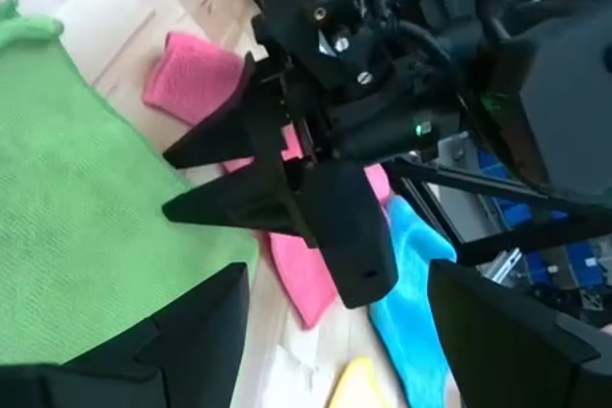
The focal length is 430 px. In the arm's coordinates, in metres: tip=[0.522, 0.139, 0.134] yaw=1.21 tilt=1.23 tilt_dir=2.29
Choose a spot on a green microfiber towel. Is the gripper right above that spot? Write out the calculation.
Green microfiber towel: at (28, 251)
Where the gripper would land: (66, 367)
Error right in the picture ≈ -0.032 m
Error up in the picture ≈ 0.038 m
Picture right, in the arm's axes = (cos(yaw), sin(yaw)) = (cos(1.21), sin(1.21)) = (0.353, 0.936)
Picture up, in the arm's axes = (-sin(yaw), cos(yaw)) = (-0.936, 0.353)
Move = error right × picture right + error up × picture up = -0.032 × (0.353, 0.936) + 0.038 × (-0.936, 0.353) = (-0.047, -0.017) m
Target = tip + move = (0.522, 0.139) + (-0.047, -0.017) = (0.475, 0.122) m
Distance to move = √((-0.047)² + (-0.017)²) = 0.050 m
Lined up (within 0.02 m)? 0.050 ≥ 0.02, so no
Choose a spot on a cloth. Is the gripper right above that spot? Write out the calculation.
Cloth: at (401, 312)
Where the gripper would land: (66, 367)
Error right in the picture ≈ 0.300 m
Error up in the picture ≈ 0.117 m
Picture right, in the arm's axes = (cos(yaw), sin(yaw)) = (cos(1.21), sin(1.21)) = (0.353, 0.936)
Picture up, in the arm's axes = (-sin(yaw), cos(yaw)) = (-0.936, 0.353)
Move = error right × picture right + error up × picture up = 0.300 × (0.353, 0.936) + 0.117 × (-0.936, 0.353) = (-0.004, 0.322) m
Target = tip + move = (0.522, 0.139) + (-0.004, 0.322) = (0.518, 0.461) m
Distance to move = √((-0.004)² + 0.322²) = 0.322 m
Lined up (within 0.02 m)? 0.322 ≥ 0.02, so no
